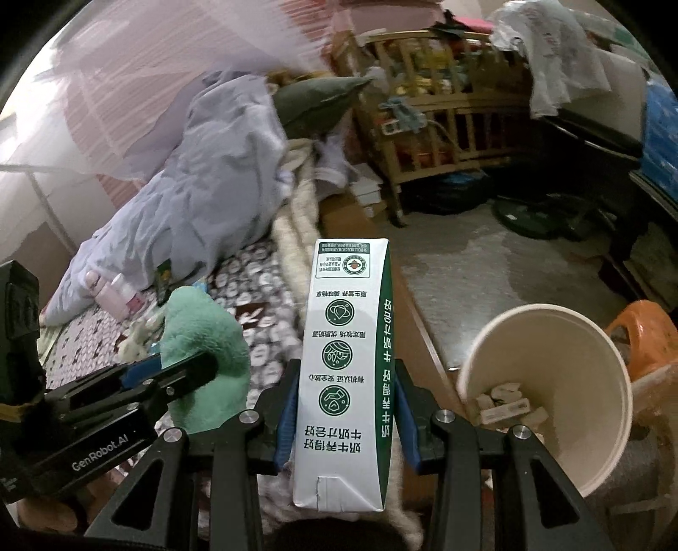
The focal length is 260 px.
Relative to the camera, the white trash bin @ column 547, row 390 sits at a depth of 350 millimeters.
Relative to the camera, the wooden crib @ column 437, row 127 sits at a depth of 792 millimeters.
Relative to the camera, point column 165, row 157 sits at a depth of 463 millimeters.
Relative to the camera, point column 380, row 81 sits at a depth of 636 millimeters.
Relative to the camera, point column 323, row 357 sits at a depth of 97 millimeters.
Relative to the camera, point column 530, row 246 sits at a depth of 812 millimeters.
